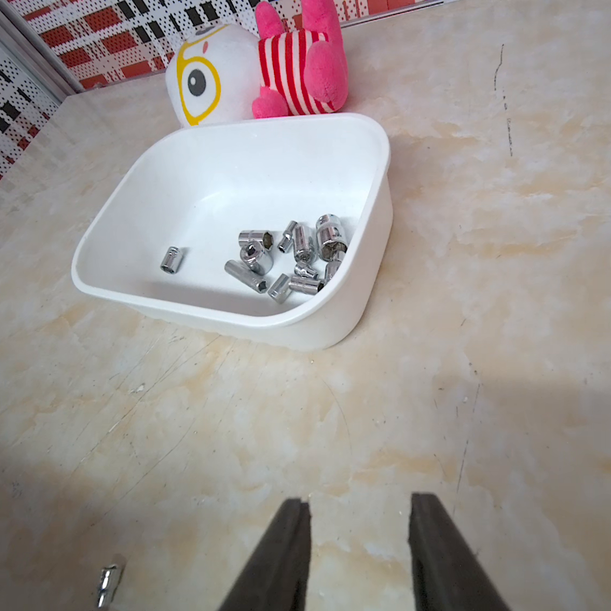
Which sideways direction, as seen in the image, moves the gripper away from the small socket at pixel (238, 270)?
Answer: right
If the gripper moves 17 centimeters straight forward, do its fingertips overshoot the position level with the plush doll? Write 1 for yes and 0 for no.
Answer: 0
In this photo, is the gripper on the left or the right side of the plush doll?
Answer: right
To open up space between the gripper and the white storage box at pixel (260, 173), which way should the gripper move sideways?
Answer: right
Assess: does a 18 centimeters forward motion of the gripper leave the fingertips short of the white storage box at pixel (260, 173)? Write 1 for yes and 0 for no.
Answer: 1
